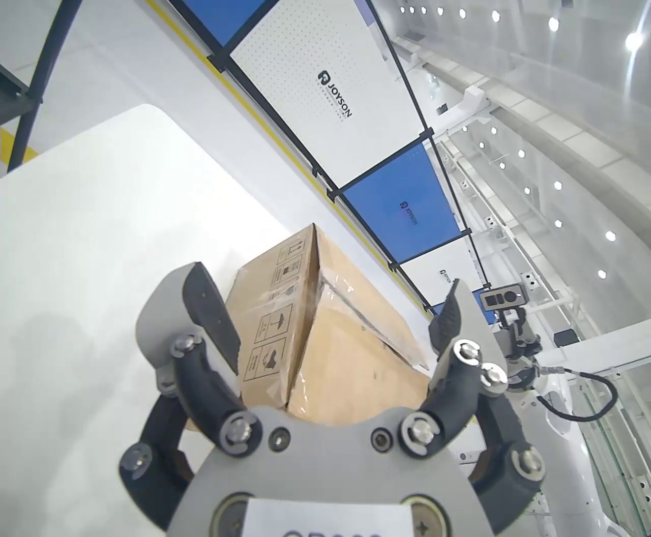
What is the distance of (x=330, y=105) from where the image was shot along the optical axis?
205.7 cm

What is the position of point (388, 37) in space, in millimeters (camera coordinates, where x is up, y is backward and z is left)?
(1737, -1726, -430)

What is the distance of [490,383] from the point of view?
0.075 metres

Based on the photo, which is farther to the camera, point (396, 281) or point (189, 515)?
point (396, 281)

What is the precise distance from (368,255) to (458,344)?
115.30 inches

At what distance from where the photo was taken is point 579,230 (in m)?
4.464

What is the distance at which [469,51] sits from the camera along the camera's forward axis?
16.614 ft

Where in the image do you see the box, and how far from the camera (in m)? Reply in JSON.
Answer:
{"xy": [351, 350], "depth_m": 0.274}

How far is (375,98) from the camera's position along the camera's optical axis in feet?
6.648

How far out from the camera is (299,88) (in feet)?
6.438

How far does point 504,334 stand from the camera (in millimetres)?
326

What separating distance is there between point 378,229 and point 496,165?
428.4cm

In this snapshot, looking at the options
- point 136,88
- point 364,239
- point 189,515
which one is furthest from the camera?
point 364,239

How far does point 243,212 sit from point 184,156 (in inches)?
5.34

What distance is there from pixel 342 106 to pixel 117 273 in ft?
7.600

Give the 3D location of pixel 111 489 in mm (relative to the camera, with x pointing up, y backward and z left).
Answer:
(-190, -187, 189)

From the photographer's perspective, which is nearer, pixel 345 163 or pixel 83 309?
pixel 83 309

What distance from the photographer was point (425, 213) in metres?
2.931
